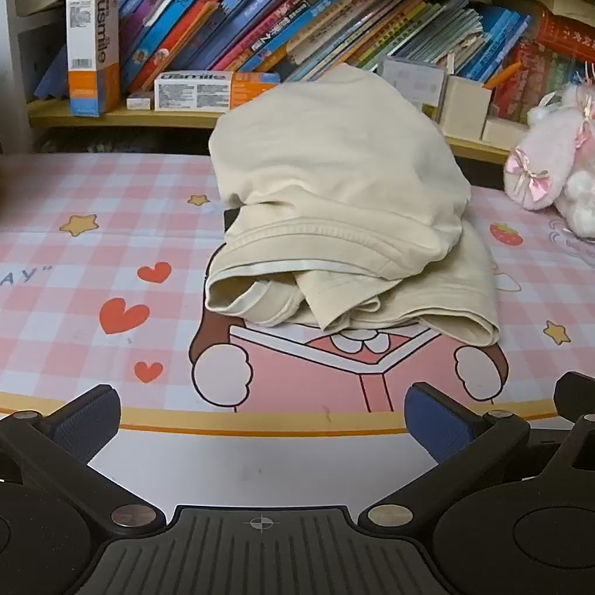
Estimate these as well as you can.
1. Can the hand, opened 380 mm, get around the cream garment?
Yes
2. Please tell me the depth of the pink checked table mat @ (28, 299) as seen from the camera. I need it in mm.
271 mm
3. Need the closer of the bookshelf and the cream garment to the camera.
The cream garment
4. Say how far the cream garment @ (344, 205) is from the bookshelf @ (262, 24). I need it in mm.
306 mm
